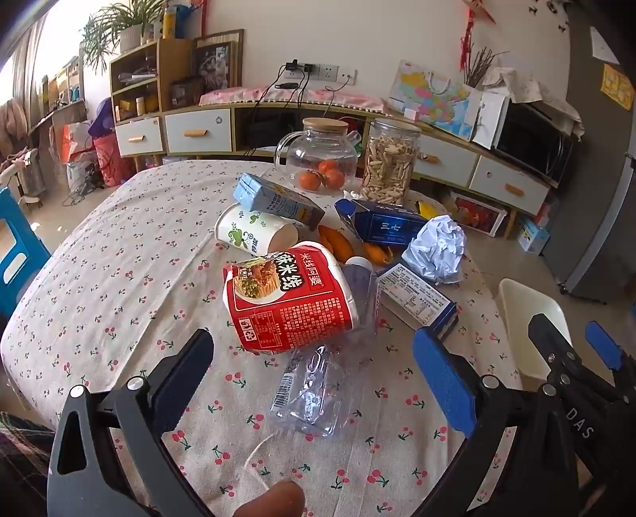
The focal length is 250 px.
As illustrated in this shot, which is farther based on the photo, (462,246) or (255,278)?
(462,246)

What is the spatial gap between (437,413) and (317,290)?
15.9 cm

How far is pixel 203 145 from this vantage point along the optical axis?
94.6 cm

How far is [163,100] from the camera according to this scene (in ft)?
2.626

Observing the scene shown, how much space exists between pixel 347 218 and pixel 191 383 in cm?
24.9

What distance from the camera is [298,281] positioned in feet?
0.589

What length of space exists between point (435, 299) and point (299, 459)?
8.34 inches

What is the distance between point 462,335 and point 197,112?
116.9cm

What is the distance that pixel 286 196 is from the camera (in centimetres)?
29.0

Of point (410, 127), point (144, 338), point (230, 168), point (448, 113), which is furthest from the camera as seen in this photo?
point (448, 113)

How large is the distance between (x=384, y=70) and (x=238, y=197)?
1084mm

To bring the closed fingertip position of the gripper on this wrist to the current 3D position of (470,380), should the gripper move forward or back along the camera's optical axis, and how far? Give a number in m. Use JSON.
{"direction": "back", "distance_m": 0.065}

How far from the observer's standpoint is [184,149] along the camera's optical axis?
3.158ft

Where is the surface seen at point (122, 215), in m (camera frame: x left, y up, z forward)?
(0.360, 0.090, 0.353)

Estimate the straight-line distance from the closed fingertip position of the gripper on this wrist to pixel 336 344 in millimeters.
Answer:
53

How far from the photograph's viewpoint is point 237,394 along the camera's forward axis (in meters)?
0.179

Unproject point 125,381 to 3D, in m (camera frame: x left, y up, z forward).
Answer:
(0.176, -0.111, 0.158)

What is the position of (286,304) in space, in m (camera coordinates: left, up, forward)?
(0.019, -0.028, 0.168)

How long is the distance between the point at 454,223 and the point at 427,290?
8.6 cm

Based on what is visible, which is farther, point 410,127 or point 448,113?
point 448,113

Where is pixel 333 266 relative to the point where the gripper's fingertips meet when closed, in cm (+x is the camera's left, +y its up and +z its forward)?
(-1.6, 3.2, 5.9)

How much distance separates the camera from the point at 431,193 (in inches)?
43.22

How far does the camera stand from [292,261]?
0.645ft

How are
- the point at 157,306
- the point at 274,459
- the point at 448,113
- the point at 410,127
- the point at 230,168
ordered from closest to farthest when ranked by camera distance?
the point at 274,459, the point at 157,306, the point at 410,127, the point at 230,168, the point at 448,113

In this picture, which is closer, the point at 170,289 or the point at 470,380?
the point at 470,380

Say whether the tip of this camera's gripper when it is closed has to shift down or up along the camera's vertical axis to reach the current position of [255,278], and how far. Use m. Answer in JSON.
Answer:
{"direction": "up", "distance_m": 0.023}

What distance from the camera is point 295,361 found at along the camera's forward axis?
0.175 meters
